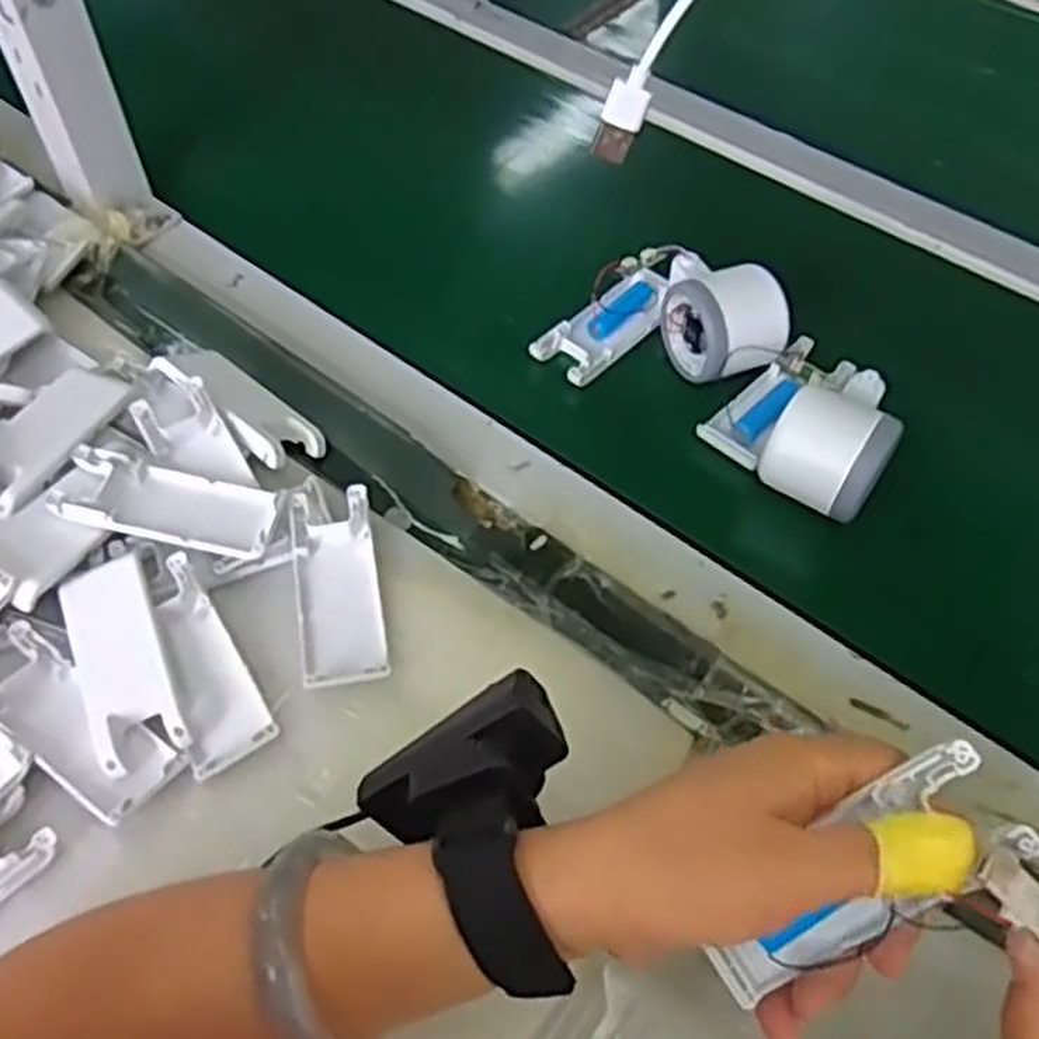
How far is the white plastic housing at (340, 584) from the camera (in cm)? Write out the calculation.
Edges: (313, 478), (337, 684)
Physical size ~ 9.9 cm
Apparent size = sqrt((337 - 313)**2 + (684 - 478)**2) = 207 px
Focal length ~ 960 px
Distance from the camera = focal length * physical size / apparent size = 960 * 9.9 / 207 = 45.9 cm
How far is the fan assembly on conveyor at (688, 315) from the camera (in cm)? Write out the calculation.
Edges: (529, 344), (789, 336)
Physical size ~ 15.0 cm
Apparent size = sqrt((789 - 529)**2 + (344 - 336)**2) = 260 px
Distance from the camera = focal length * physical size / apparent size = 960 * 15.0 / 260 = 55.4 cm
